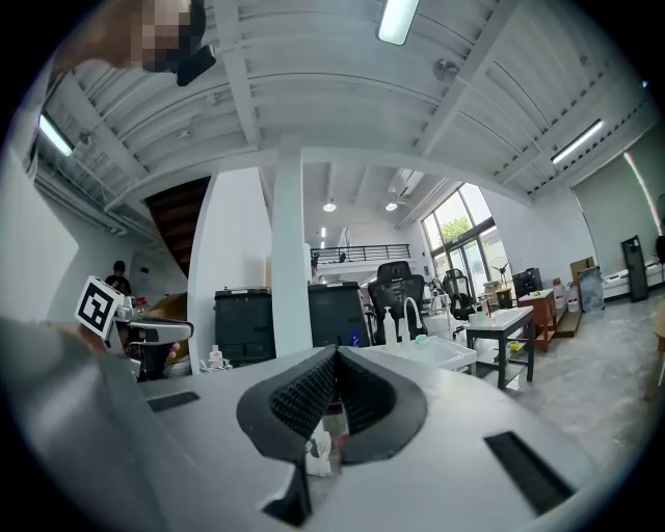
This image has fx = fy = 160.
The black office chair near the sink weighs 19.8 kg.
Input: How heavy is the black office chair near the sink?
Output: The black office chair near the sink weighs 19.8 kg.
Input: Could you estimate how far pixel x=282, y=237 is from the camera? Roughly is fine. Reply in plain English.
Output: Pixel x=282, y=237 has a depth from the camera of 3 ft.
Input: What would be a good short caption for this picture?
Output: Fisheye gripper view of a bright, white-walled workspace
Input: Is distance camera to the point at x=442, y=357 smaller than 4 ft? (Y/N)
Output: Y
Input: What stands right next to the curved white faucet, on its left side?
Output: A white pump bottle
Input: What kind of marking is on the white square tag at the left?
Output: A black-and-white blocky marker pattern
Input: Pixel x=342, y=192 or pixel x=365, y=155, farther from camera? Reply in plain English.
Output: Comparing how far pixel x=342, y=192 and pixel x=365, y=155 are from the camera, the farther is pixel x=342, y=192.
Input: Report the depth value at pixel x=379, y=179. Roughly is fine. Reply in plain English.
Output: The distance from the camera to pixel x=379, y=179 comes out to 20 ft.
